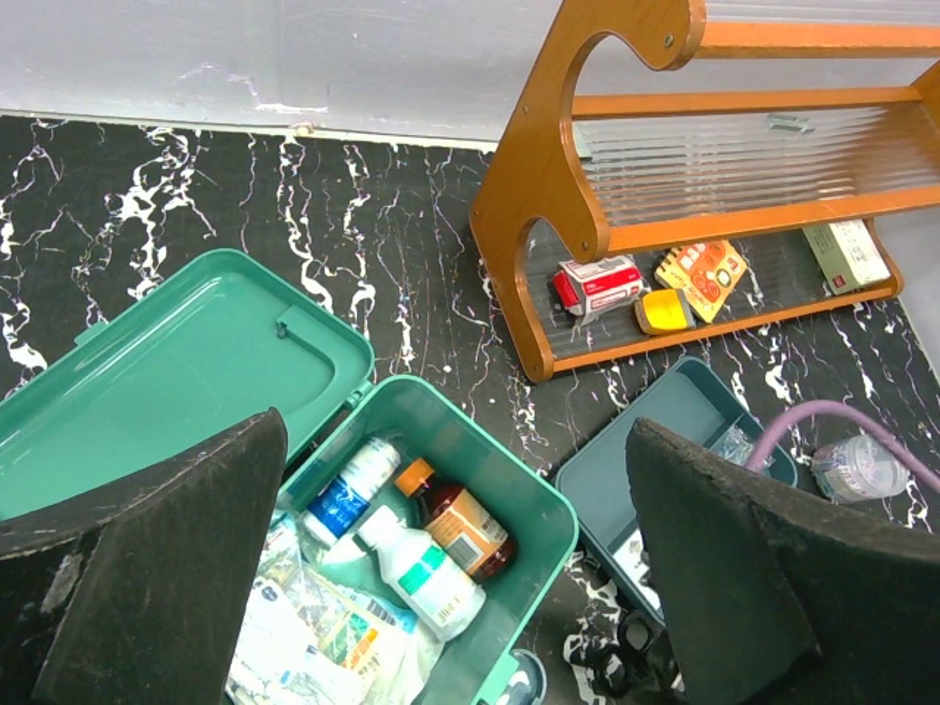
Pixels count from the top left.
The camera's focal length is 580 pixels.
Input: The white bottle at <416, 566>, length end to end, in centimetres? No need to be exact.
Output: 10 centimetres
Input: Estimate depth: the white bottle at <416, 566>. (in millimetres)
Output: 394 millimetres
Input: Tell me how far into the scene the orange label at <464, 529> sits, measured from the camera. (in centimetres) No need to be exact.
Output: 41 centimetres
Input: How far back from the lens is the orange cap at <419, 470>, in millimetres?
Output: 429 millimetres
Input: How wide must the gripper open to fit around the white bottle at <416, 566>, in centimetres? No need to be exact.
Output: 4 centimetres
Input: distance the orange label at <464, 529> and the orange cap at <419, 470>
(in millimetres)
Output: 54 millimetres
